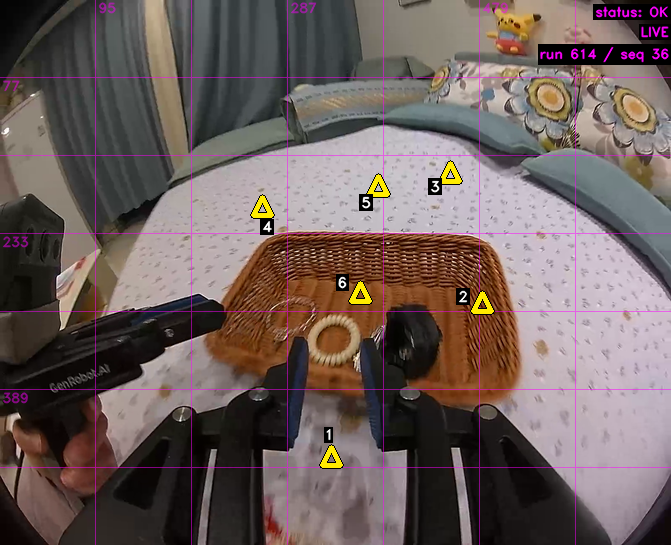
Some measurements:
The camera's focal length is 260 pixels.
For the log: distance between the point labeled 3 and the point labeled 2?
Approximately 45.2 cm.
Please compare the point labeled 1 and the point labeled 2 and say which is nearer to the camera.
The point labeled 1.
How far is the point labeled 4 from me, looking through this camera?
Approximately 54.0 cm.
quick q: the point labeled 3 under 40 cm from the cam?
No.
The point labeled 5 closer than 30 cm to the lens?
No.
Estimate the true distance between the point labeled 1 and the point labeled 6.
Approximately 18.9 cm.
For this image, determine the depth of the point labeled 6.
Approximately 31.1 cm.
